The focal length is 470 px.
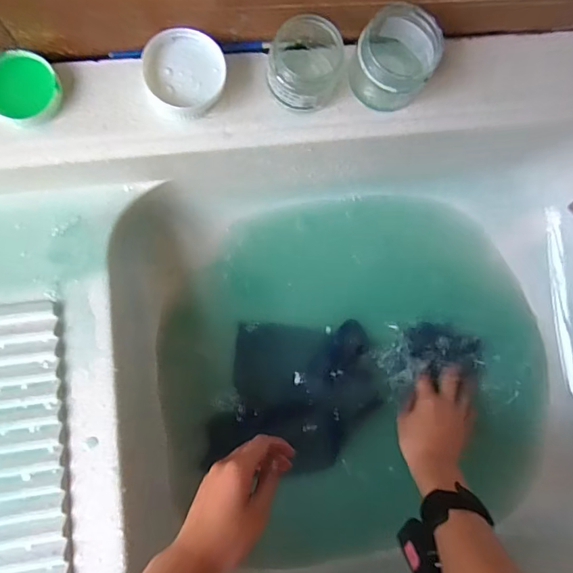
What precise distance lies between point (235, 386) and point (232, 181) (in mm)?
233

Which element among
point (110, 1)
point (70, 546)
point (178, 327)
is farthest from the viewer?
point (178, 327)

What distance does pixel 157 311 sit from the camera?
53.3cm

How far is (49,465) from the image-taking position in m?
0.41

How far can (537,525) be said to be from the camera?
0.57 meters

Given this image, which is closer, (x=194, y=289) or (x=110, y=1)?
(x=110, y=1)

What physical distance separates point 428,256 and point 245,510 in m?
0.36

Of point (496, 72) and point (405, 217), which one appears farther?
point (405, 217)

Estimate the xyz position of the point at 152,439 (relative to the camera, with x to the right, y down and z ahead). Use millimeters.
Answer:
(-140, 160, 492)

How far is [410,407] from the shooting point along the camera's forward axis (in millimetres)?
548

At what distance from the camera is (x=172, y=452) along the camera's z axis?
1.728 feet

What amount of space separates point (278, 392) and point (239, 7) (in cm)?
39.0

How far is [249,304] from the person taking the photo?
55.8 cm

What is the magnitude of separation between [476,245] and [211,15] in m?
0.40

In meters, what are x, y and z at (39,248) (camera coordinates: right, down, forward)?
(-0.238, -0.036, 0.451)

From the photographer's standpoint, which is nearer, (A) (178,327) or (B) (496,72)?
(B) (496,72)

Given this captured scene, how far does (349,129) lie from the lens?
41.8cm

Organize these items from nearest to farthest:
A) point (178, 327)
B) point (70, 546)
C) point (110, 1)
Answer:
point (110, 1), point (70, 546), point (178, 327)

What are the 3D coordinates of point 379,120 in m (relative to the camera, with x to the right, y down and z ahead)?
(0.083, -0.147, 0.419)

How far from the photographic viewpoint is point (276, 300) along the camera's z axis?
56.4 centimetres

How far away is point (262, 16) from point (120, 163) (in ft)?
0.63

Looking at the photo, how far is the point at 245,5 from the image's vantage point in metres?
0.36

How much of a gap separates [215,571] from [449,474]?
0.859ft
